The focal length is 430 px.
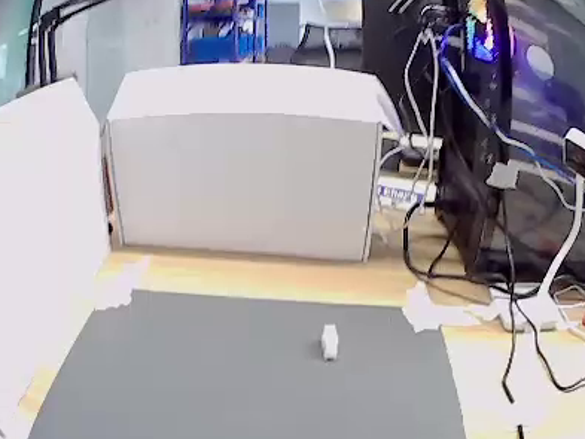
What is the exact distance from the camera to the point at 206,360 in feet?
1.238

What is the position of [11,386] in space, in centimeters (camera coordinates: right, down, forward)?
(-27.0, 14.9, 27.9)

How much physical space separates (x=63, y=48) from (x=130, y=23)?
809 millimetres

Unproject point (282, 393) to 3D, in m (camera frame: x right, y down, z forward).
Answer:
(-0.008, 0.150, 0.344)

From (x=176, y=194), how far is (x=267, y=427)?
31.9 cm

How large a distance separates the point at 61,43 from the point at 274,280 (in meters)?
3.824

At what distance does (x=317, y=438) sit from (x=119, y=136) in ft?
1.364

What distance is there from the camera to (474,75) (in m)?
0.465

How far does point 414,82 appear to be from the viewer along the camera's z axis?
56.4 centimetres

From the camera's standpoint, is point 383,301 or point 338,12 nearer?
point 383,301

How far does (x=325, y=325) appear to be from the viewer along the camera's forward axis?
431 mm

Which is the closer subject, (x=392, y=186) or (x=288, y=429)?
(x=288, y=429)

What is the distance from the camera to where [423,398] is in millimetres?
337

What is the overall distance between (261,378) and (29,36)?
3316 mm

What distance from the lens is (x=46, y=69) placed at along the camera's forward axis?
46.0cm

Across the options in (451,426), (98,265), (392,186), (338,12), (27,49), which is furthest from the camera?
(338,12)

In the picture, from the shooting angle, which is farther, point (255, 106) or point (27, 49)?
point (27, 49)

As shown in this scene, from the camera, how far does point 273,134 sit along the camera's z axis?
47.6 cm

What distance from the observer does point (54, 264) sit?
39.3 cm

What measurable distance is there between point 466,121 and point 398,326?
296mm

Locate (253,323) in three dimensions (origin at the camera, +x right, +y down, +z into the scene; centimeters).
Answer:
(-4.0, 10.7, 43.0)

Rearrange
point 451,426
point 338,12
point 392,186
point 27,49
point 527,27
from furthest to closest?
point 338,12, point 27,49, point 392,186, point 527,27, point 451,426

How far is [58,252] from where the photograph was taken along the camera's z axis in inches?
15.89
